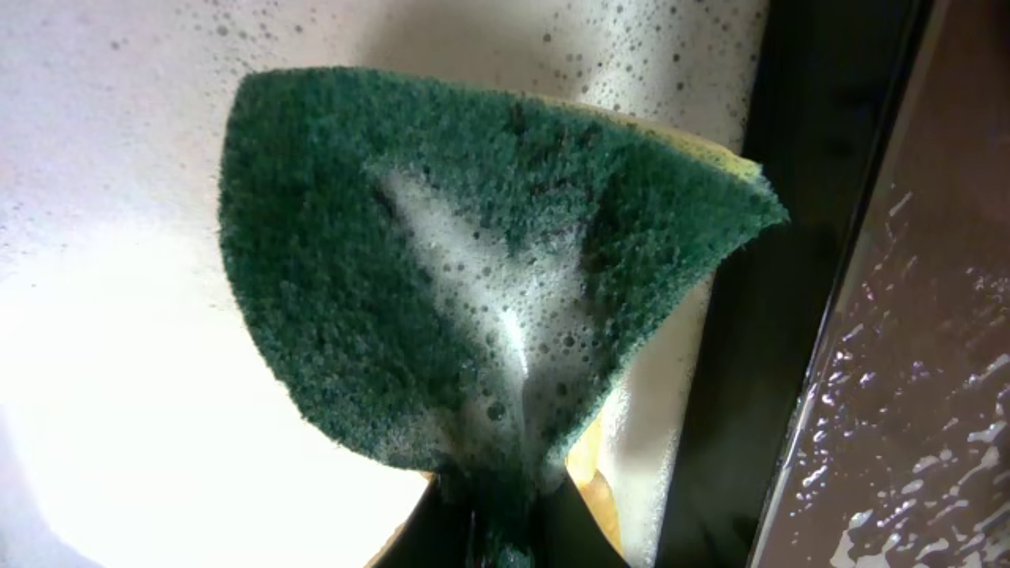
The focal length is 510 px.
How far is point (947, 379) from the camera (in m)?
0.153
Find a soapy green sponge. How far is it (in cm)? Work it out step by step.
Pixel: (472, 284)
Endpoints: (427, 469), (526, 97)
Apparent size = sqrt((526 - 427)^2 + (469 - 97)^2) = 385 px
Actual size ≈ 5.4 cm
Depth = focal length * actual size / apparent size = 510 * 5.4 / 385 = 7.2 cm
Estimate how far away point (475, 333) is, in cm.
7.4
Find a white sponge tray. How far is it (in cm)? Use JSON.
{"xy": [128, 442], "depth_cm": 12.4}
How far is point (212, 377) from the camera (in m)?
0.120
